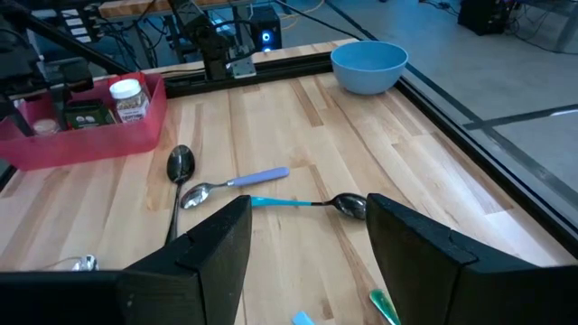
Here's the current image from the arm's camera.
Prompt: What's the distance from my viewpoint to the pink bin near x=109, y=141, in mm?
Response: approx. 482 millimeters

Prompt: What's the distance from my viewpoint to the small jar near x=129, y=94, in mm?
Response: approx. 468 millimeters

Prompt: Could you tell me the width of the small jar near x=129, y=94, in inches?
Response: approx. 2.0 inches

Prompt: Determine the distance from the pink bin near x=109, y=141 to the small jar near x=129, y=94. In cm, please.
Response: approx. 8.5 centimeters

